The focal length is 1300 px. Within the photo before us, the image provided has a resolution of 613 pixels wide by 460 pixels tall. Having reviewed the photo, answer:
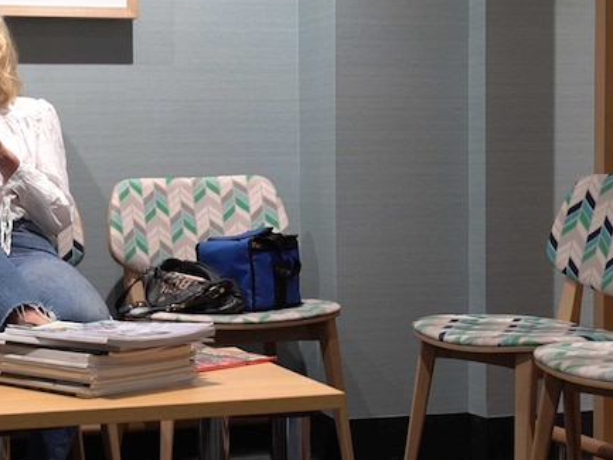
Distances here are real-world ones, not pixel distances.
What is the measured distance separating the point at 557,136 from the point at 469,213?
0.33 metres

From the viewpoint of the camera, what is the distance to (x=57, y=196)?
3.10 meters

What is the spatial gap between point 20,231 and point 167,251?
19.6 inches

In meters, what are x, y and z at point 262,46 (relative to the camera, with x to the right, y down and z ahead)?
(-0.13, -0.54, 3.84)

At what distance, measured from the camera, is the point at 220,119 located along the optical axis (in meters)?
3.80

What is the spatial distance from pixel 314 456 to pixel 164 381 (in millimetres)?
1874

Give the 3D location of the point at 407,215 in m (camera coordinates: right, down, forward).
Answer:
(0.28, -0.04, 3.67)

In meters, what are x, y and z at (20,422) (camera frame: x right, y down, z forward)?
(-0.37, 0.25, 1.67)

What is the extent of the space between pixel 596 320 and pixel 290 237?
0.81m

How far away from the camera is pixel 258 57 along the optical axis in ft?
12.6

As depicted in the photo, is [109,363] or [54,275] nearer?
[109,363]

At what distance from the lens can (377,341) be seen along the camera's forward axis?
12.0 feet

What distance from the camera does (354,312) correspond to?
143 inches

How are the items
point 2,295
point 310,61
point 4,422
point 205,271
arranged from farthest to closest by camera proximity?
1. point 310,61
2. point 205,271
3. point 2,295
4. point 4,422

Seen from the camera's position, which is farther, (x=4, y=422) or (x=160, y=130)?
(x=160, y=130)

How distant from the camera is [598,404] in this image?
11.4 ft

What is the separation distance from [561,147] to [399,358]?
76 centimetres

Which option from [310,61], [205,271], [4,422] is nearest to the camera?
[4,422]

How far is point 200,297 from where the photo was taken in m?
3.12

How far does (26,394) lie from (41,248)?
1.32 meters

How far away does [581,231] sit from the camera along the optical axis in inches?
124

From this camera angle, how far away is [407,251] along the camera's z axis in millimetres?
3675

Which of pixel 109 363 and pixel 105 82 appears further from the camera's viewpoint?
pixel 105 82
